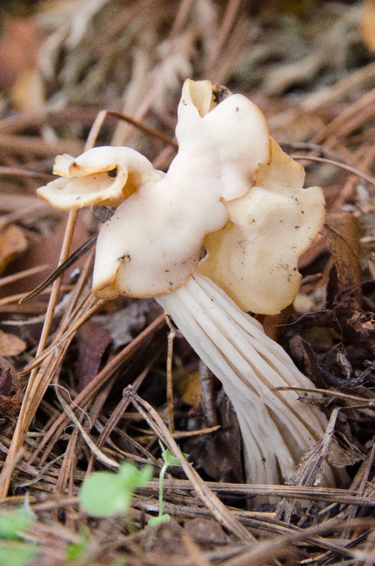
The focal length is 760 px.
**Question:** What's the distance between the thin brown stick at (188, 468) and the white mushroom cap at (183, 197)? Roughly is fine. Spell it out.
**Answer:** six centimetres

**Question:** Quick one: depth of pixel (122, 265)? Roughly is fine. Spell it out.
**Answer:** sixteen centimetres

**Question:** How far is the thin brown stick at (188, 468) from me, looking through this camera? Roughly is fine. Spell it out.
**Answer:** seventeen centimetres

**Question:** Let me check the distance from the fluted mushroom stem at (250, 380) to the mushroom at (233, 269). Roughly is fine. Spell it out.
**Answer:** three centimetres

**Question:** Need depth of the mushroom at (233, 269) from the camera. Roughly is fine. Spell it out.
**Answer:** eighteen centimetres

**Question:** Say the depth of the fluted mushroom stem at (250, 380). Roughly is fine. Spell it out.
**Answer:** eighteen centimetres

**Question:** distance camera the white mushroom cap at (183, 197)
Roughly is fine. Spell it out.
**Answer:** seventeen centimetres

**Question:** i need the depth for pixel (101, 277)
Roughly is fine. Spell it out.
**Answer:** sixteen centimetres

